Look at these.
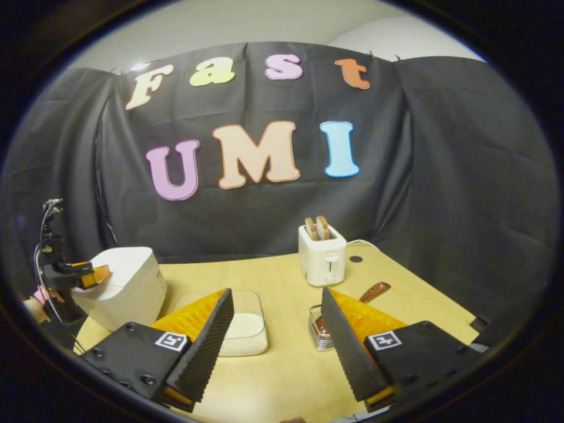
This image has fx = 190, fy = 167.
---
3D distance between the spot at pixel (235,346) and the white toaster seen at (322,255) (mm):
357
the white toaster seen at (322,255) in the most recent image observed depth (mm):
509
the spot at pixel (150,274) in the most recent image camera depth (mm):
381
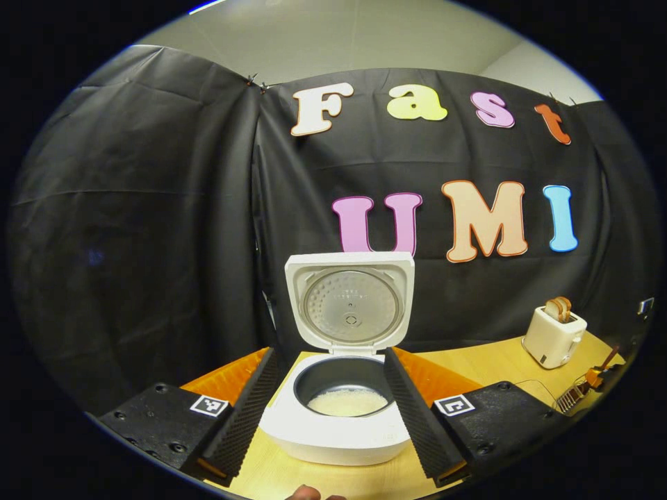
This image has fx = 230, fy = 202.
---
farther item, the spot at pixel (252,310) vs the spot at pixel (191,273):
spot at pixel (252,310)
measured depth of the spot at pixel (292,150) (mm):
785
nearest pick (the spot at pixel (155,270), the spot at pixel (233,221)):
spot at pixel (155,270)
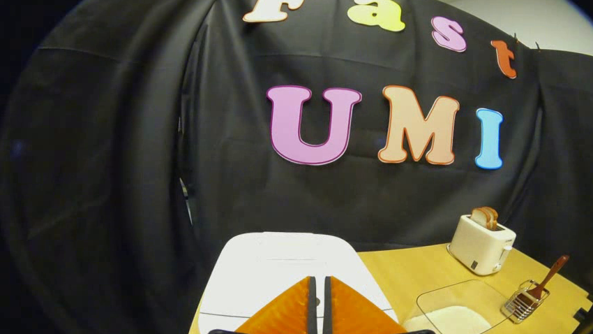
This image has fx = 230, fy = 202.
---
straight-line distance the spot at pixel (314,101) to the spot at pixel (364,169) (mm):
312
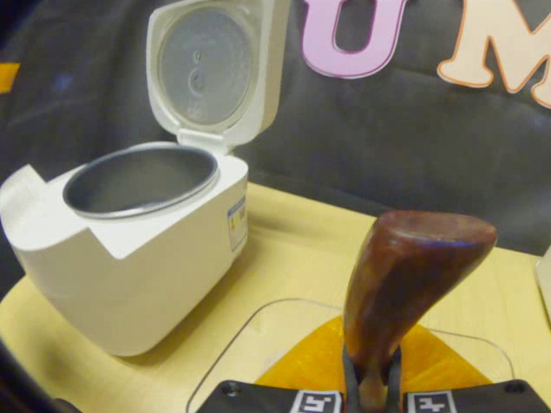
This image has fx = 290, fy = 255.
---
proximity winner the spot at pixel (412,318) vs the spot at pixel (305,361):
spot at pixel (412,318)
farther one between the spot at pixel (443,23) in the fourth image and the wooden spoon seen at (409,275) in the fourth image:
spot at pixel (443,23) in the fourth image
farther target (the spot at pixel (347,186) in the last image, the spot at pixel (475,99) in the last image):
spot at pixel (347,186) in the last image
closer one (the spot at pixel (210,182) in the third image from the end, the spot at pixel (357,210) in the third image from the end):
spot at pixel (210,182) in the third image from the end
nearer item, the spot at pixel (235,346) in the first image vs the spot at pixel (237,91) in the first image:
spot at pixel (235,346) in the first image
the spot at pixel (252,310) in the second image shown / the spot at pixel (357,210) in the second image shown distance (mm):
543
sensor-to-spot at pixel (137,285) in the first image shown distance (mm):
309
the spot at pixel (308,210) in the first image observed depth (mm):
832
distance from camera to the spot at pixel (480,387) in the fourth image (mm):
50
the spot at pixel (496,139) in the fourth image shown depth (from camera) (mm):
403
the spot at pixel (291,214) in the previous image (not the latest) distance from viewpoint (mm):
766
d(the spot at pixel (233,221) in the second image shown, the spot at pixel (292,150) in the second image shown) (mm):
390
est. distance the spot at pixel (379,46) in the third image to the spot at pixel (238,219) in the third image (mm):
865
